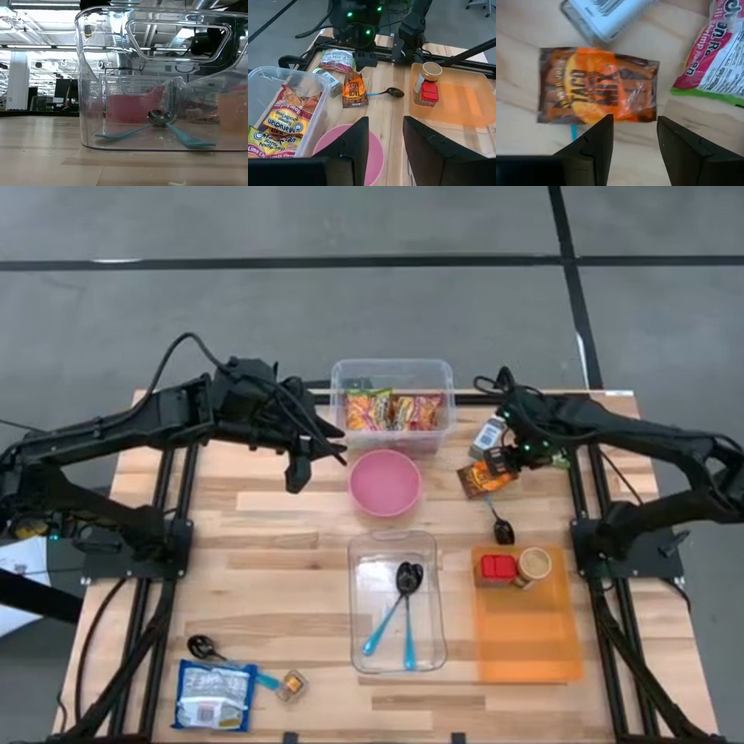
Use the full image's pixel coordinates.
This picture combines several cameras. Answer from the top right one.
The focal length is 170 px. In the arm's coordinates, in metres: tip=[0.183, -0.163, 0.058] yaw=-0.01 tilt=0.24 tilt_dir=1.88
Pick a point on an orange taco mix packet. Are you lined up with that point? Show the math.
Orange taco mix packet: pixel (597, 93)
Going straight down, the gripper lands at: (636, 108)
Offset right in the picture ~ -0.036 m
Offset up in the picture ~ 0.012 m
Picture right, in the arm's axes = (cos(yaw), sin(yaw)) = (cos(-0.01), sin(-0.01)) = (1.000, -0.010)
Picture up, in the arm's axes = (-sin(yaw), cos(yaw)) = (0.010, 1.000)
Move = offset right * picture right + offset up * picture up = -0.036 * (1.000, -0.010) + 0.012 * (0.010, 1.000) = (-0.036, 0.012) m
New position = tip + move = (0.183, -0.163) + (-0.036, 0.012) = (0.147, -0.151) m
Distance to move = sqrt((-0.036)**2 + 0.012**2) = 0.038 m
Lined up (within 0.02 m)? 0.038 >= 0.02, so no
